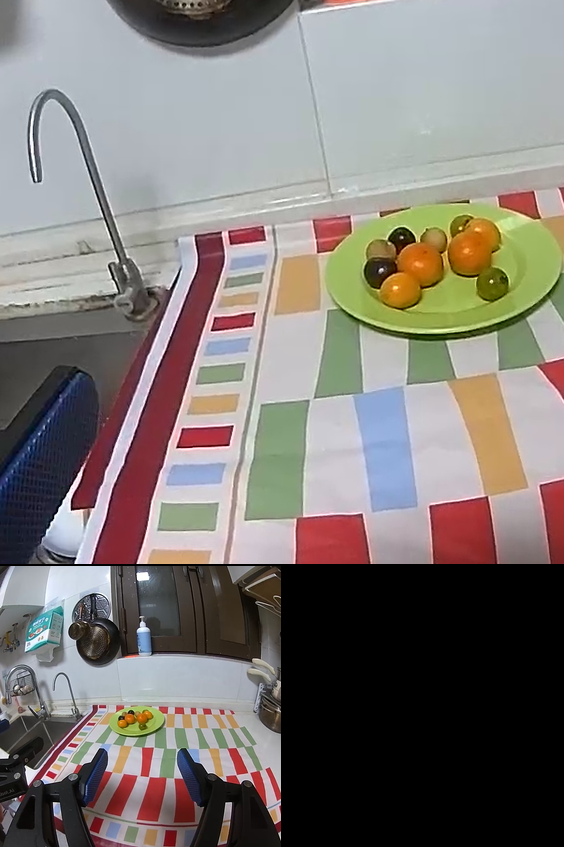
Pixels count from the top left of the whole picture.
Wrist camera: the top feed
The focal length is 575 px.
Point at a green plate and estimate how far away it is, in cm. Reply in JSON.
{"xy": [531, 270], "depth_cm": 49.5}
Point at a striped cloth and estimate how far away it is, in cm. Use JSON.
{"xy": [436, 508], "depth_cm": 30.4}
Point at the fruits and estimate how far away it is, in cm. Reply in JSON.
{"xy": [422, 265], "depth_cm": 50.1}
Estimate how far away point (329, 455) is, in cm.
35.9
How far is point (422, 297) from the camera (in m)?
0.50
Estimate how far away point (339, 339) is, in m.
0.47
